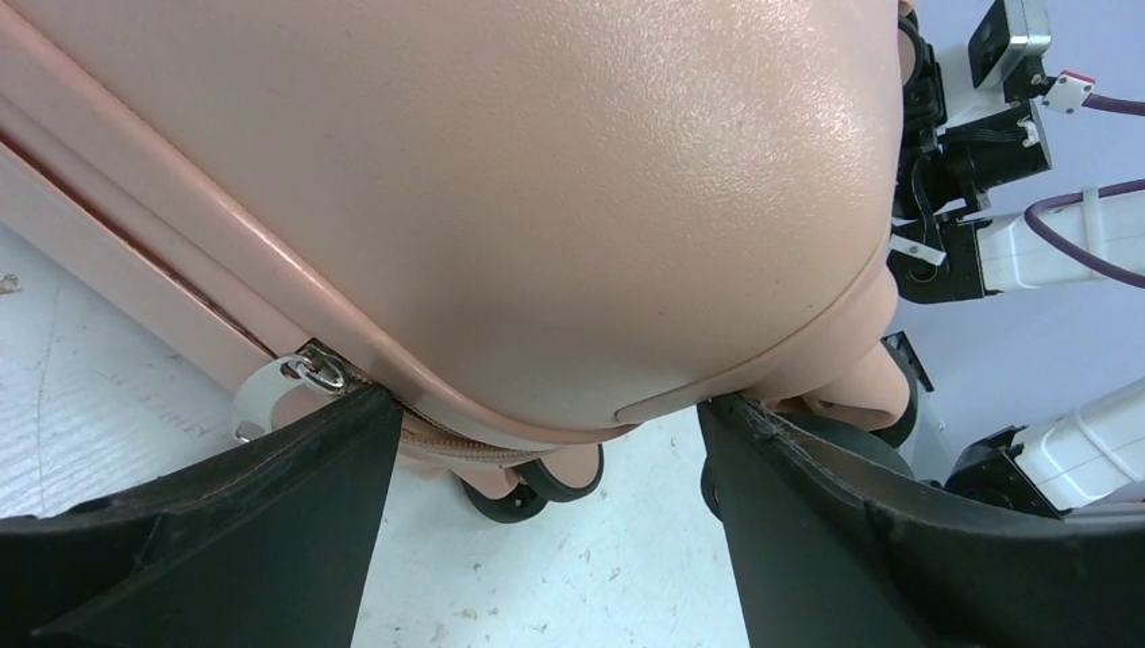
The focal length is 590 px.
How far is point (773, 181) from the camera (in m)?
0.101
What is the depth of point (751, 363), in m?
0.117
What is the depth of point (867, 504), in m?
0.074
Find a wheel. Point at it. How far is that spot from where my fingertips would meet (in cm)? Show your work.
Where the fingertips would meet: at (549, 397), depth ≈ 14.9 cm
Wheel: at (511, 509), depth ≈ 28.0 cm
Ahead = object depth - fingertip depth = 28.0 - 14.9 = 13.1 cm
Right of the fingertips ≈ -2.3 cm
Down from the fingertips ≈ 6.9 cm
Straight-line distance = √(ahead² + right² + down²) = √(13.1² + (-2.3)² + 6.9²) = 15.0 cm
